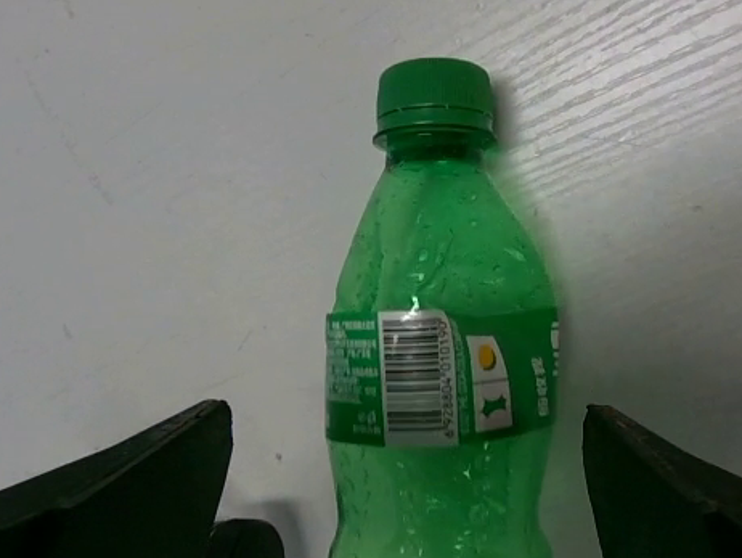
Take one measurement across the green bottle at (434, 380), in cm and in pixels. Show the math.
Real size ≈ 5.7 cm
Edge pixels: (328, 378), (555, 383)
Size in pixels = √((555 - 328)² + (383 - 378)²) = 227 px
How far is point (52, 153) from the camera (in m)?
0.238
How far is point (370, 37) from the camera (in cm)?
18.3
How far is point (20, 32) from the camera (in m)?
0.228
